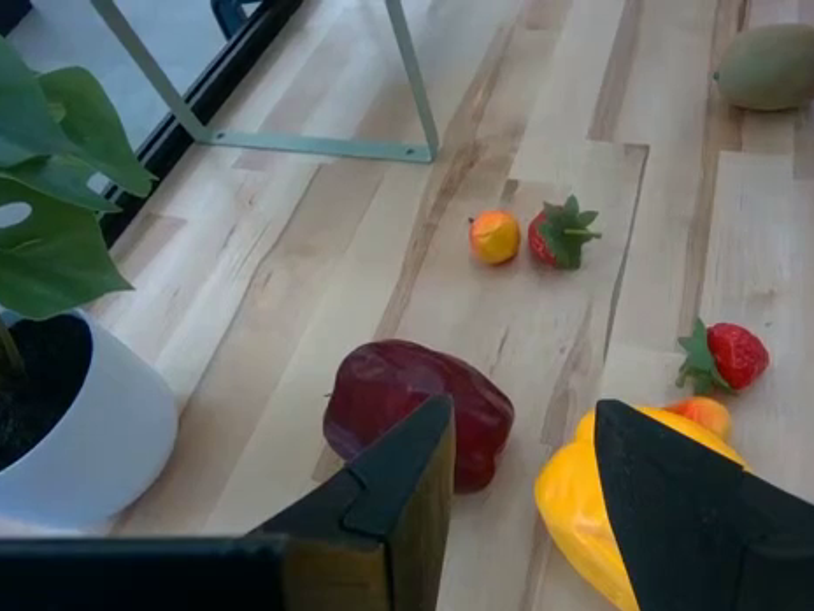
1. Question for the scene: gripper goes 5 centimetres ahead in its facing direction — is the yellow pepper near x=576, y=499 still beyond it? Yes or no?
yes
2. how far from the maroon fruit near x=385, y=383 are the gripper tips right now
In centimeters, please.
14.0 centimetres
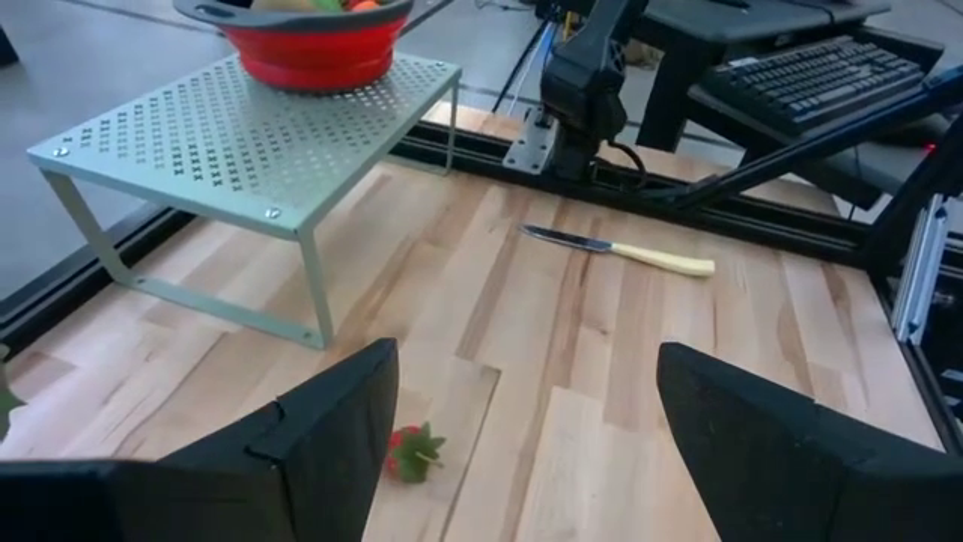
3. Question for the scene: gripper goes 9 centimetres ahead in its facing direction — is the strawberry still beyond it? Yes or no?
yes
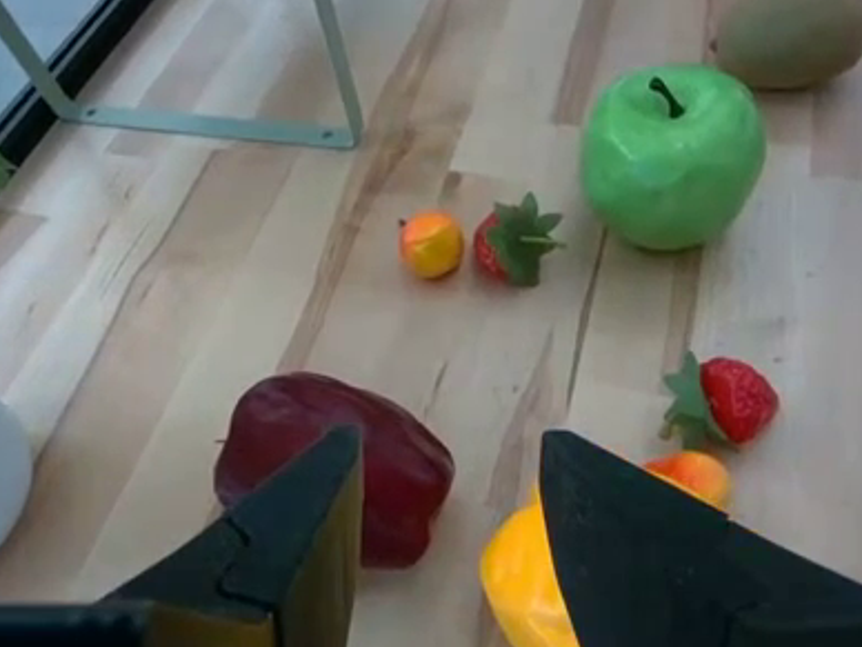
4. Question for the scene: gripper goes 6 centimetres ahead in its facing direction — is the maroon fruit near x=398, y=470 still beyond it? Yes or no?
yes
